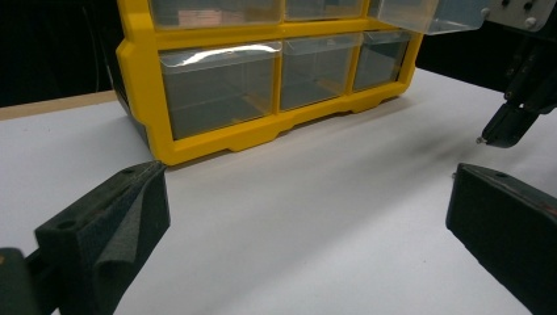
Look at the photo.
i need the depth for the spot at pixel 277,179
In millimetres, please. approximately 269 mm
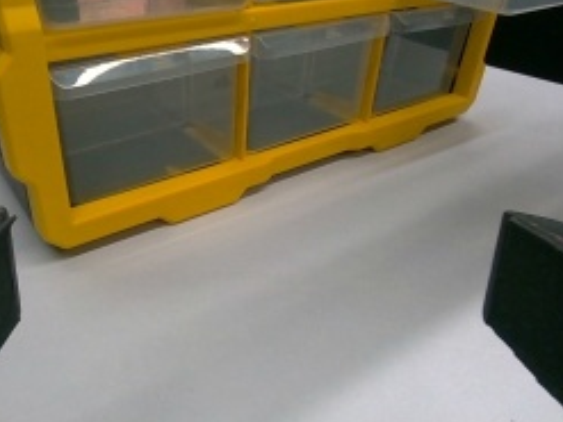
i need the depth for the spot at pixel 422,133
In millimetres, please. approximately 456 mm
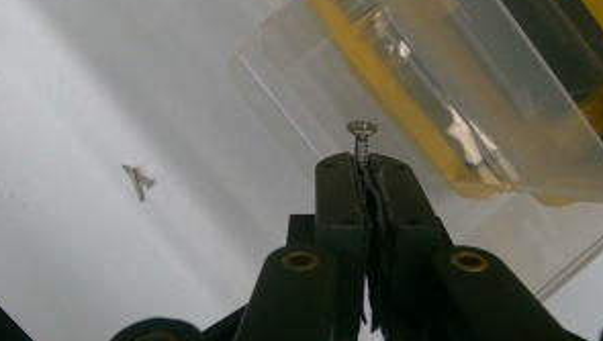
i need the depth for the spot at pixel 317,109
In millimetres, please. approximately 328 mm
